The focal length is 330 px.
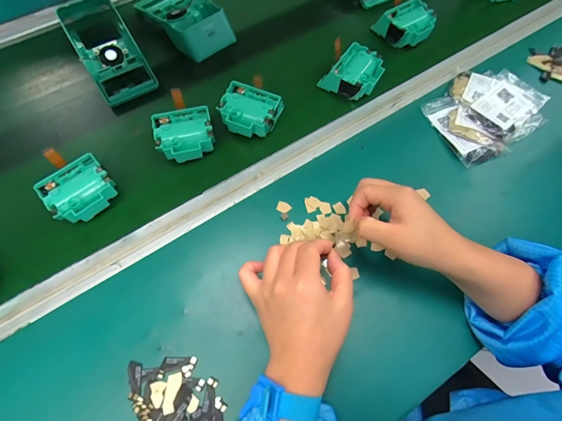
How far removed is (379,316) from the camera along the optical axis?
392 mm

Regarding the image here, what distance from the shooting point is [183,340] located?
35.9 centimetres

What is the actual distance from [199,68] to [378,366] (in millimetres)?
500

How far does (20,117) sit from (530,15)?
0.920m

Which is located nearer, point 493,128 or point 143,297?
point 143,297

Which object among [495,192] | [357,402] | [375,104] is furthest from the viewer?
[375,104]

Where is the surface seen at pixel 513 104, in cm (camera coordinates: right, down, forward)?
(35.2, -16.1, 49.9)

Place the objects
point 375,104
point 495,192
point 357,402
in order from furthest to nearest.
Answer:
point 375,104 → point 495,192 → point 357,402

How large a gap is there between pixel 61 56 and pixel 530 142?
0.729m

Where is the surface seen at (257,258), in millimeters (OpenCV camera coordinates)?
(-29, 58, 400)

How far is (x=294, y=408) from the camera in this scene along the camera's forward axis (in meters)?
0.274

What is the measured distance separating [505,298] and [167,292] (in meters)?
0.359

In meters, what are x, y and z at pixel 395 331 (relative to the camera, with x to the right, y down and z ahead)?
(0.134, 0.142, 0.385)

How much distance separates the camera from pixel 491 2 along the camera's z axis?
604 millimetres

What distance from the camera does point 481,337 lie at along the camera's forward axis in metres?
0.364

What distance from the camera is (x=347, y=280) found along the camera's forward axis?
31.3 centimetres

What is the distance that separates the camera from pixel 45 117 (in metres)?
0.494

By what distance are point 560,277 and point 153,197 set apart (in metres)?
0.459

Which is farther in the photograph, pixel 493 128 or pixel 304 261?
pixel 493 128

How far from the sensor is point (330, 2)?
0.615m

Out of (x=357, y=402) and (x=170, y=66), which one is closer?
(x=357, y=402)

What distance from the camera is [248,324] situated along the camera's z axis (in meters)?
0.371

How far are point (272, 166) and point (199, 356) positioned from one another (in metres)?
0.251
